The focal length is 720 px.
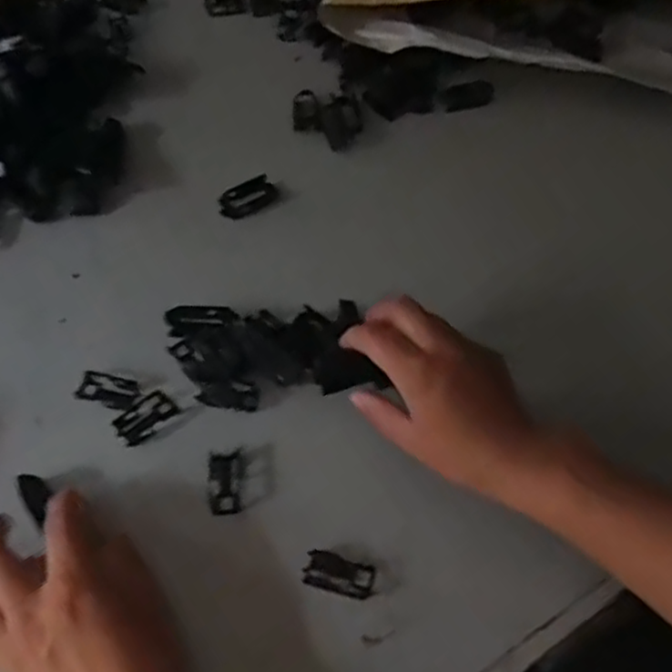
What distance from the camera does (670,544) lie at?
1.162 ft

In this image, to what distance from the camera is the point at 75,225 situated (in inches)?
21.98

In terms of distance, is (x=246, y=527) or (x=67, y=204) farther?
(x=67, y=204)

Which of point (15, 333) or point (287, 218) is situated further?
point (287, 218)

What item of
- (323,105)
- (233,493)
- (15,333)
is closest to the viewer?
(233,493)

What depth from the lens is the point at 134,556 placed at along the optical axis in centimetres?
40.7

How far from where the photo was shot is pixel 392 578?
16.40 inches

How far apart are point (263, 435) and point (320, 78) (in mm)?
369

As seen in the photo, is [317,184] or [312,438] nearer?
[312,438]

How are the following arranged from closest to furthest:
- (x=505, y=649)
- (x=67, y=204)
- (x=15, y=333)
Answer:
(x=505, y=649)
(x=15, y=333)
(x=67, y=204)

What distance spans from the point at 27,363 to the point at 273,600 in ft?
0.769

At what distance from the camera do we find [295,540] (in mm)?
426

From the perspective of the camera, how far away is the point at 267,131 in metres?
0.624

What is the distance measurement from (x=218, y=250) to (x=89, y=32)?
0.294 metres

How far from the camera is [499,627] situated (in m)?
0.401

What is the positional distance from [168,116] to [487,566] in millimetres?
454

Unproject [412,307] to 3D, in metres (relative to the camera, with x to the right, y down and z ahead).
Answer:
(0.047, -0.017, 0.434)

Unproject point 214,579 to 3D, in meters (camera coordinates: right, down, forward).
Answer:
(-0.070, 0.140, 0.412)

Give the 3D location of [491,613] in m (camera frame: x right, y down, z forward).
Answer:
(0.088, 0.156, 0.405)

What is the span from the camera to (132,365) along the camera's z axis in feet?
1.612

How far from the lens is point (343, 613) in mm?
408

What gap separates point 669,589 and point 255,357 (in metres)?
0.279

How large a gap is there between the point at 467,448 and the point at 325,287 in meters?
0.194
